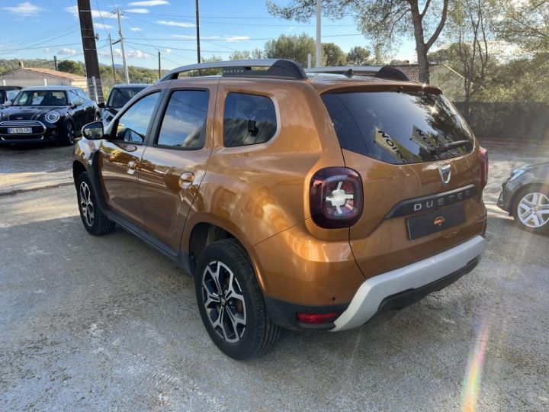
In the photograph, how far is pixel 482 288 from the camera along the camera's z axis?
3547 millimetres

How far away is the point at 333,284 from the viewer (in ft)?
6.67

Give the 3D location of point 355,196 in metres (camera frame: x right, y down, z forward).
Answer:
(0.40, -0.05, 2.03)

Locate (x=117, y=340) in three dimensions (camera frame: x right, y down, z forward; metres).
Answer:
(-1.06, 0.91, 2.78)

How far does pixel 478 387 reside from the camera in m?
2.33

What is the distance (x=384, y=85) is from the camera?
2.47m

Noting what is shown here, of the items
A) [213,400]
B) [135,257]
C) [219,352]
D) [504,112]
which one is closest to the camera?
[213,400]

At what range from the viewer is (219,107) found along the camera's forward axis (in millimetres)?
2707

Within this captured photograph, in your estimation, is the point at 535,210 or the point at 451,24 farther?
the point at 451,24

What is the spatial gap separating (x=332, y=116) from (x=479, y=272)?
8.50 ft

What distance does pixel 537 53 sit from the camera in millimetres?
16484

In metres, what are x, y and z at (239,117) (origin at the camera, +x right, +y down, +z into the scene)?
(-0.22, -0.56, 2.58)

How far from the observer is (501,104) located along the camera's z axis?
17.2 m

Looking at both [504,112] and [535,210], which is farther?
[504,112]

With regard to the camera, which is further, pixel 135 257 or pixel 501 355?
pixel 135 257

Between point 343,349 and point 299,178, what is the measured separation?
51.8 inches

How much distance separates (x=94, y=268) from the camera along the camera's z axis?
3928mm

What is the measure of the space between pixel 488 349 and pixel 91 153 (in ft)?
13.0

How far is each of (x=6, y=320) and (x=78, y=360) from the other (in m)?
0.87

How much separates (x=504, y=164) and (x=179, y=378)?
1194 cm

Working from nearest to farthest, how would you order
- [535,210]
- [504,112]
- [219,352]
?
[219,352], [535,210], [504,112]

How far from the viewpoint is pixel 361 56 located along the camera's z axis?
49.2 m

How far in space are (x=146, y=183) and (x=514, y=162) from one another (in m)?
11.9
